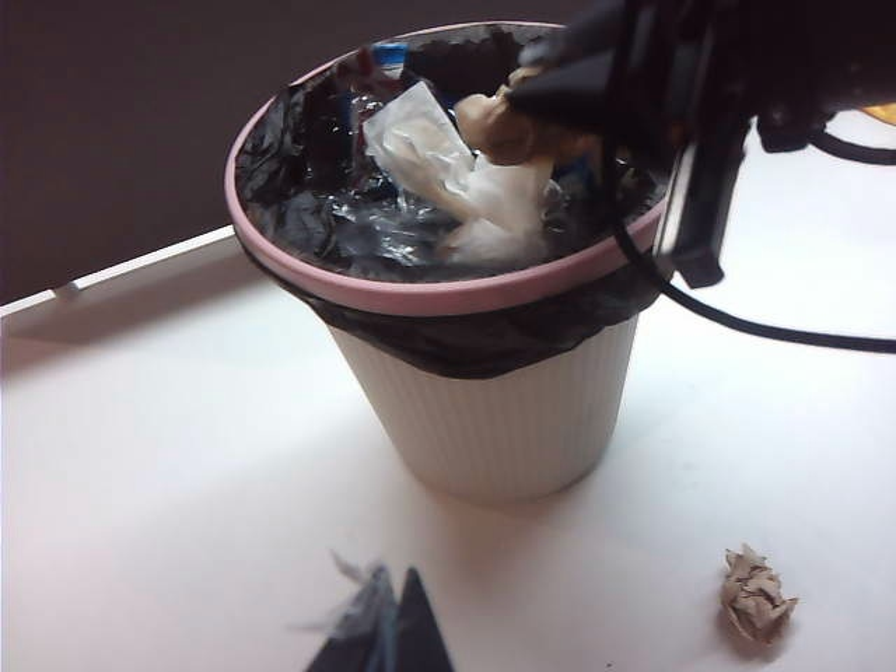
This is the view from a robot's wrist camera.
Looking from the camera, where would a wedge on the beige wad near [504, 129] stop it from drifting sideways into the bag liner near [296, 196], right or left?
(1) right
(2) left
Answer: (2) left
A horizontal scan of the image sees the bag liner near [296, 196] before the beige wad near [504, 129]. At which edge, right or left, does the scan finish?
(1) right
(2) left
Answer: (1) right
